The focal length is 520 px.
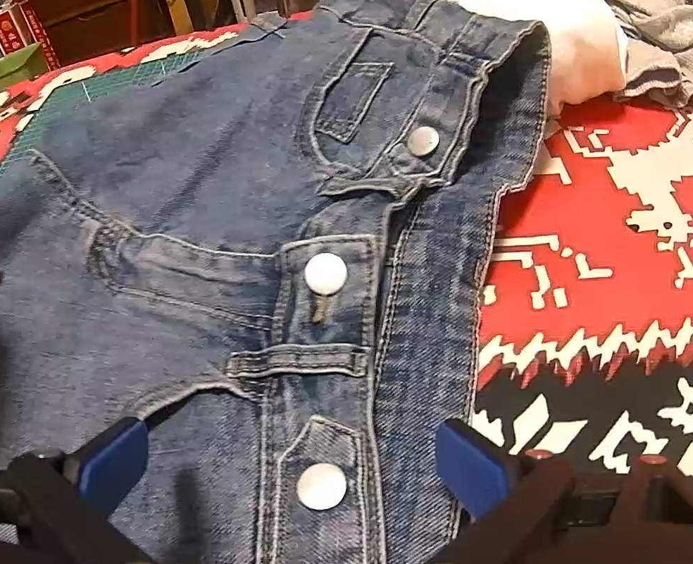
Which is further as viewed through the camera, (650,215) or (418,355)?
(650,215)

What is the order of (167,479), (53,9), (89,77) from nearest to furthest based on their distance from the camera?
(167,479)
(89,77)
(53,9)

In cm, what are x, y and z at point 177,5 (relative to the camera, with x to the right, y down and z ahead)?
(-53.6, -92.3, 149.8)

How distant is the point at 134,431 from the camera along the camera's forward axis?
0.377 feet

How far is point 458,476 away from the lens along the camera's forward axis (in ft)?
0.39

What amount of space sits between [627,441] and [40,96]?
1.950ft

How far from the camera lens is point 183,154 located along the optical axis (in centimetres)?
29.4

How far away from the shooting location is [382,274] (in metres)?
0.21

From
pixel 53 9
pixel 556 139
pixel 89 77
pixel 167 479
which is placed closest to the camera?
pixel 167 479

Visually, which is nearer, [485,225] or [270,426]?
[270,426]

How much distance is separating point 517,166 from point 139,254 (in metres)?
0.19

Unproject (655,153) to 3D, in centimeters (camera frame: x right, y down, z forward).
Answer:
(19.4, -8.0, 27.8)

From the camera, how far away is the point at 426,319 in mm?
206

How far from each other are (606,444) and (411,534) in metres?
0.09

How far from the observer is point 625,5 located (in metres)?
0.33

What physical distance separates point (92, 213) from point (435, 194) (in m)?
0.18

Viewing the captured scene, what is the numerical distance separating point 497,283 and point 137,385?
16.1 cm

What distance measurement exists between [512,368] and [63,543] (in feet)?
0.60

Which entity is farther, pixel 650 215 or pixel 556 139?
pixel 556 139

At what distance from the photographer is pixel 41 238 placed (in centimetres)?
25.4

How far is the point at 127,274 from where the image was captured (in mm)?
231

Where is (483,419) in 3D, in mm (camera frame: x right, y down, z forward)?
(53, 52, 191)

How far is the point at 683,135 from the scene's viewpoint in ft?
0.94
